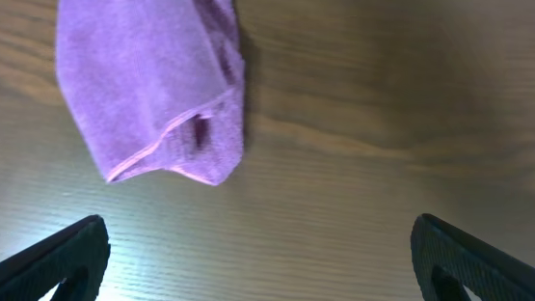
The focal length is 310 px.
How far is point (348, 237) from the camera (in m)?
0.26
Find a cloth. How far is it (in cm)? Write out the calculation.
Location: (151, 65)
Edge pixels: (57, 69), (243, 69)
Size in the image = 243 − 57 = 186 px
Physical size ≈ 14.3 cm
Distance from the camera = focal length × physical size / size in the image = 310 × 14.3 / 186 = 23.8 cm
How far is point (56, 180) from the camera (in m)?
0.24
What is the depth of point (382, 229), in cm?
26.8
